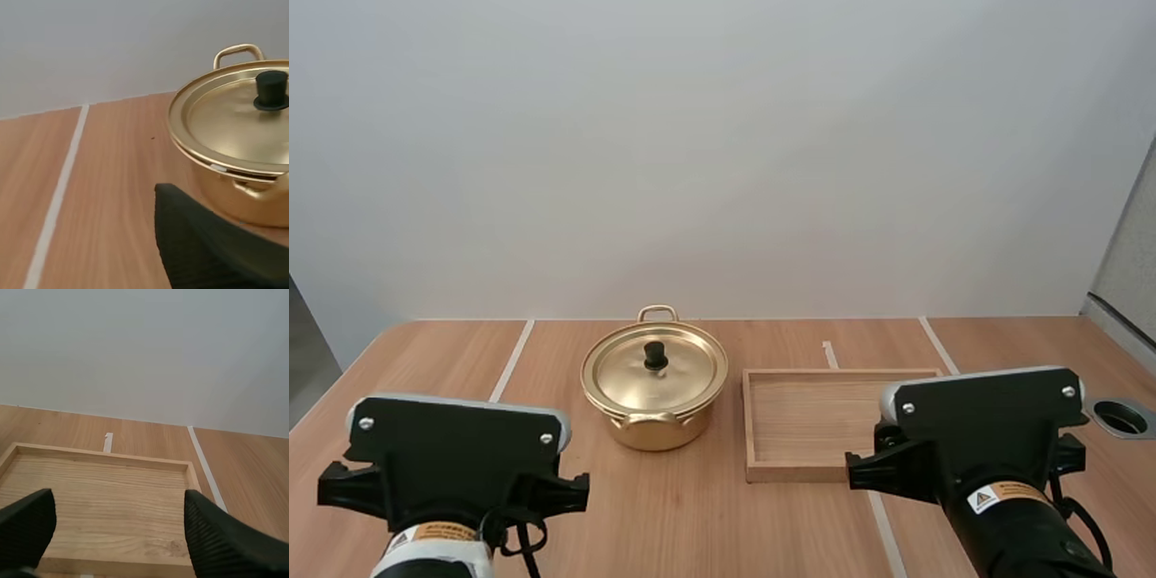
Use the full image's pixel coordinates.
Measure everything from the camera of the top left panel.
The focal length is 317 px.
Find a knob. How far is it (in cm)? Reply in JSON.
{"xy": [272, 90], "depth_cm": 24.4}
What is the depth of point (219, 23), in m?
0.420
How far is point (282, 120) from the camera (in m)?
0.239
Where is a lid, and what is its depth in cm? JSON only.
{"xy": [243, 121], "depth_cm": 25.1}
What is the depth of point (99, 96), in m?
0.506
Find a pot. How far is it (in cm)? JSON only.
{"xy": [275, 198], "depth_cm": 20.1}
